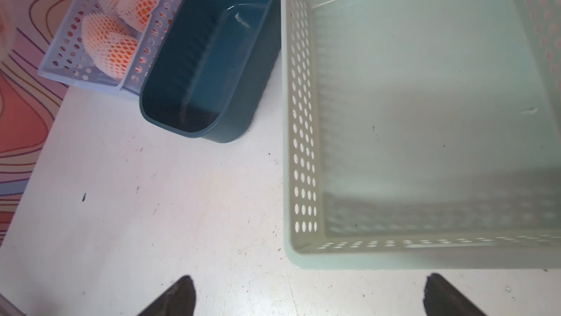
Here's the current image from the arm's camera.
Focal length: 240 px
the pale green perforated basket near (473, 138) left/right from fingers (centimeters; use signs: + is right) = 17
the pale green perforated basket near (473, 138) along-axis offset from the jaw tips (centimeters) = 17
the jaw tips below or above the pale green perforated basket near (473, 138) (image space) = below
